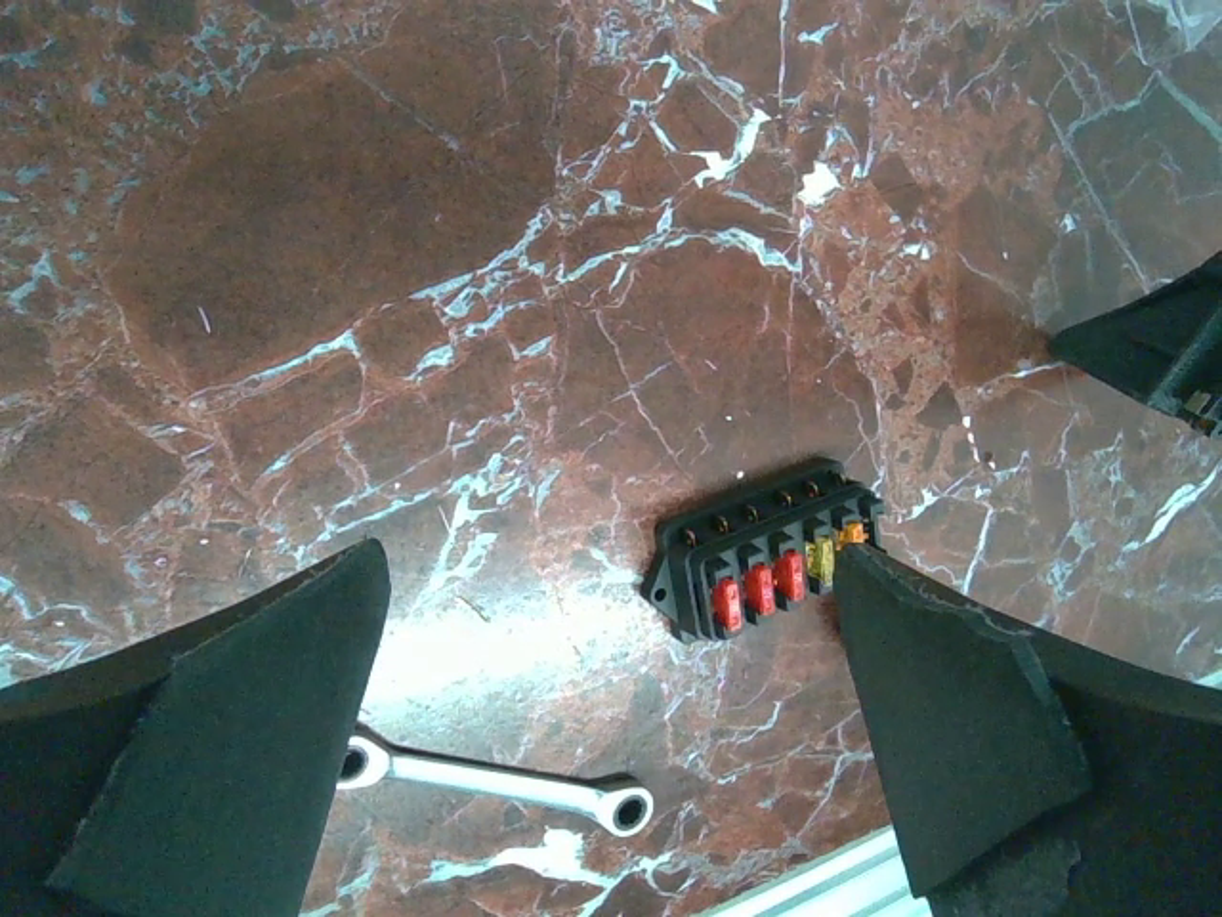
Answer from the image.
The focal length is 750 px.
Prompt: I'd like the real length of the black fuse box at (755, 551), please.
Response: 0.100 m

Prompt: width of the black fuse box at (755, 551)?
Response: 0.052 m

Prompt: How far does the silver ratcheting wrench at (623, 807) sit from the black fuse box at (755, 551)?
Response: 0.121 m

